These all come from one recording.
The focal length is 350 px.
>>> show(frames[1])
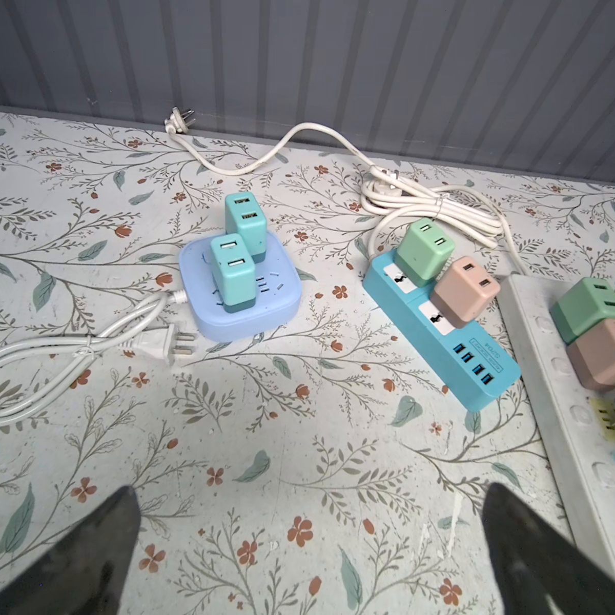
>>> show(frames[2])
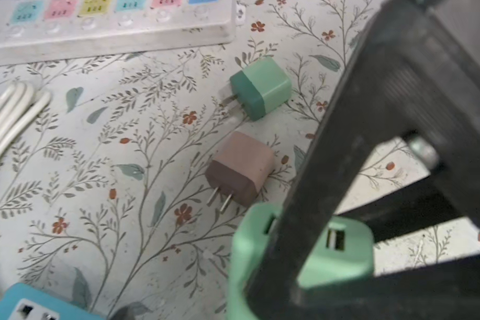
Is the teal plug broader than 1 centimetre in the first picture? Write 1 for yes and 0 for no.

1

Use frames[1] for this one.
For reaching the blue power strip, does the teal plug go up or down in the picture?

down

